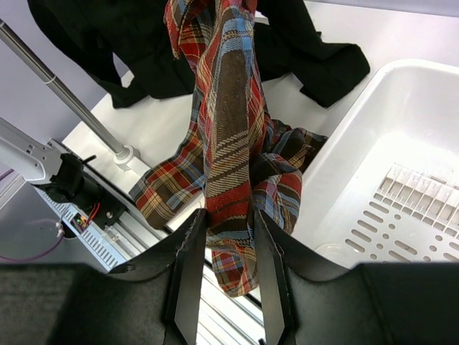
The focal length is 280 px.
Along the tool's pointing axis, how far past the tip is the white container at pixel (380, 200), in cm? Format: JSON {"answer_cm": 17.3}
Looking at the gripper, is the white container at pixel (380, 200) off to its left or its right? Format: JSON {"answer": "right"}
